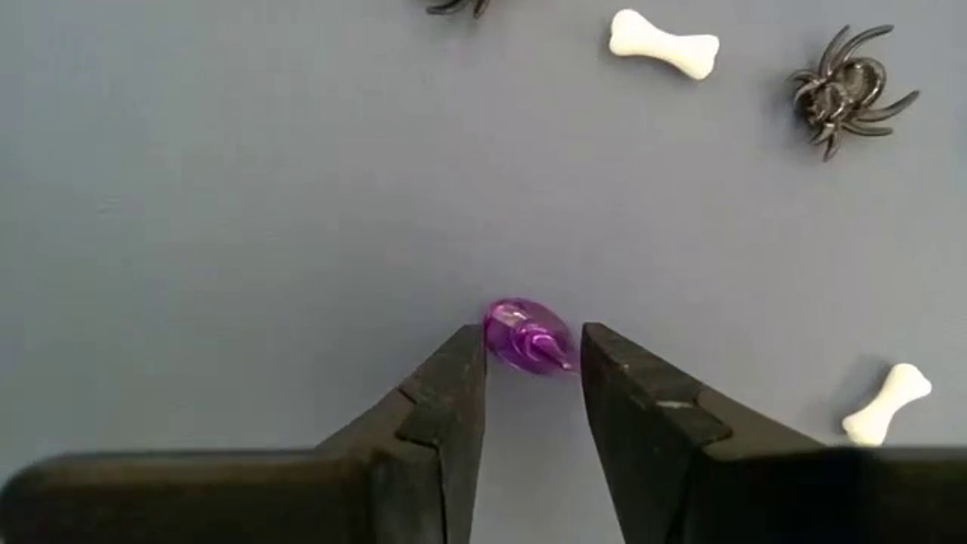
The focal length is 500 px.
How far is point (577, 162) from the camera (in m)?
0.109
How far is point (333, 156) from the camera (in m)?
0.100
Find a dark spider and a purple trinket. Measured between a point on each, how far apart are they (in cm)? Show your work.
Dark spider: at (846, 92), depth ≈ 11.9 cm
Purple trinket: at (526, 328), depth ≈ 10.7 cm
Offset across the image ≈ 9.7 cm
Depth offset = 11.9 - 10.7 = 1.2 cm
Straight-line distance = √(offset across the image² + depth offset²) = √(9.7² + 1.2²) = 9.8 cm
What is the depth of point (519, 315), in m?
0.108
